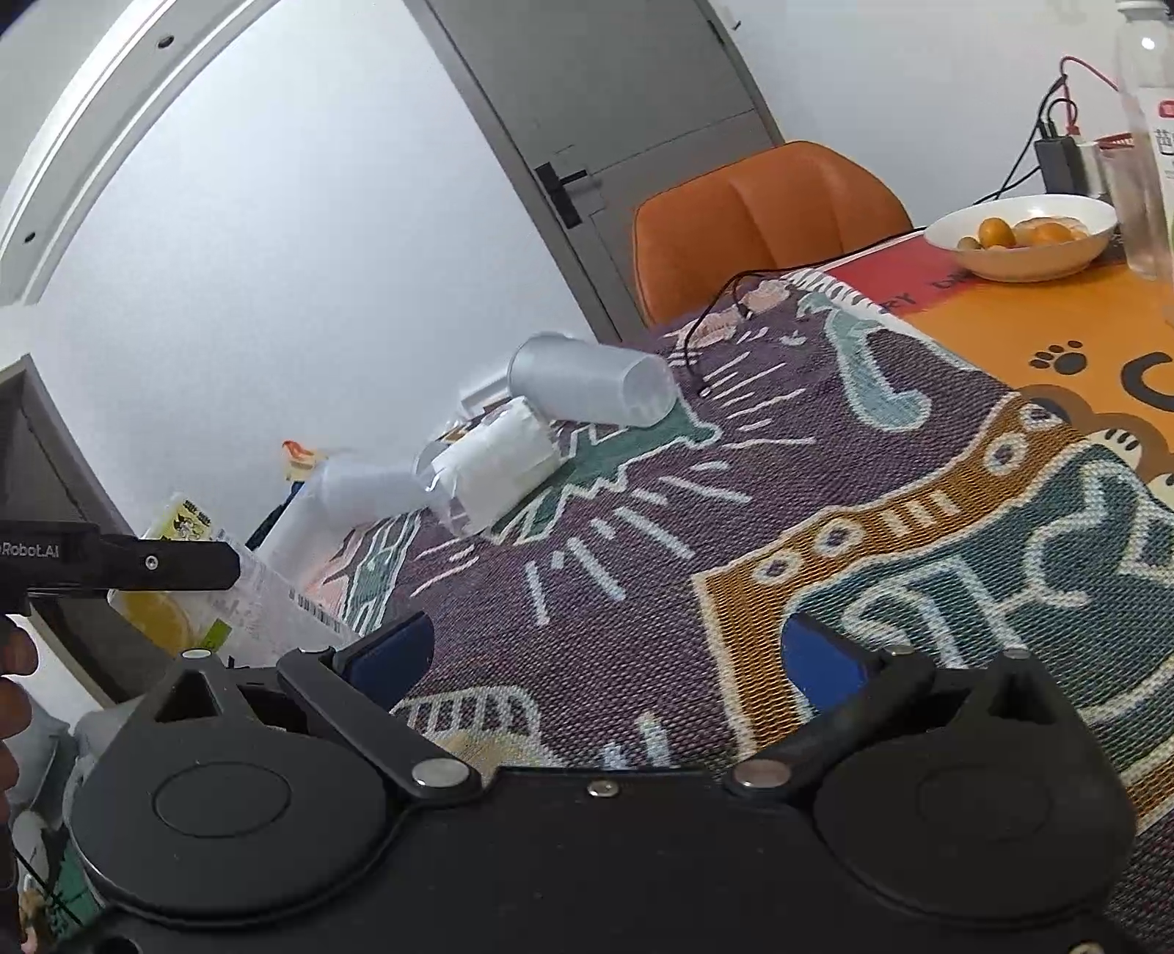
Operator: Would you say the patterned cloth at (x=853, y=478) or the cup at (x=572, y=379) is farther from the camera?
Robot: the cup
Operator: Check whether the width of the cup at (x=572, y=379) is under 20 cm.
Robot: yes
